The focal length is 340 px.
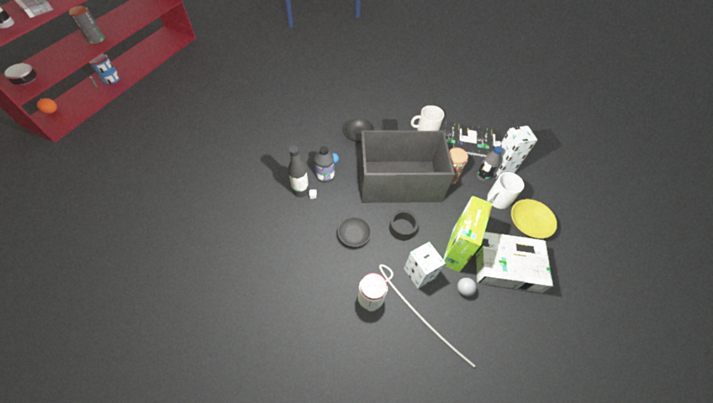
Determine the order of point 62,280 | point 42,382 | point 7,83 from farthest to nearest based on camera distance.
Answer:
point 7,83 > point 62,280 > point 42,382

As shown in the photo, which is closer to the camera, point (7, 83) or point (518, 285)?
point (518, 285)

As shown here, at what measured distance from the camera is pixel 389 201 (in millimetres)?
1259

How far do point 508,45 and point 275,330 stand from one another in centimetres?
181.4

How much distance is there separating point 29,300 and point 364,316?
1.002m

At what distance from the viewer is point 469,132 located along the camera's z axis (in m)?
1.466

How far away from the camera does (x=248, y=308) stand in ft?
3.412

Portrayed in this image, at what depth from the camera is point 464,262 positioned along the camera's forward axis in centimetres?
106.8

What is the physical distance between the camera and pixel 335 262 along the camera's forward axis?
1133 mm

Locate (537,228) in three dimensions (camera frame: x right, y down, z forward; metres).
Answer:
(0.648, 0.098, 1.230)

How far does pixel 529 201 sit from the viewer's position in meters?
1.257

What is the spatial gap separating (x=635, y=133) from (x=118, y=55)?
2426 millimetres

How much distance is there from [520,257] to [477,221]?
0.227 meters

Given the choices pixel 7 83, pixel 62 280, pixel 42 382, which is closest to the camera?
pixel 42 382

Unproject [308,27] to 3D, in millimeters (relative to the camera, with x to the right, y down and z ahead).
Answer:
(-262, -945, 1862)

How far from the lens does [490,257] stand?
1092 millimetres

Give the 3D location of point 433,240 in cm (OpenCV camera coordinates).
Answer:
(26.7, 13.5, 119.1)

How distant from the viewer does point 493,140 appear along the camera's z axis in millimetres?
1445

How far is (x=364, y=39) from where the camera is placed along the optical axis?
1.825 m

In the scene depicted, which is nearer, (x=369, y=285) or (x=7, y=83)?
(x=369, y=285)

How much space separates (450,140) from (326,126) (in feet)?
1.718

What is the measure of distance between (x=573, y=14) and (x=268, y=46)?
1793 millimetres
